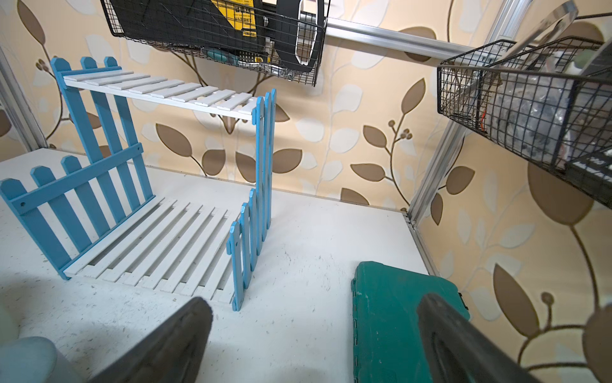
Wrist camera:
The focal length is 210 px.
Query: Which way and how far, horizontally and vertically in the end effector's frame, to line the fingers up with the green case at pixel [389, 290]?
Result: 134 mm right and 226 mm down
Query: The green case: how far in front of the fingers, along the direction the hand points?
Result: ~196 mm
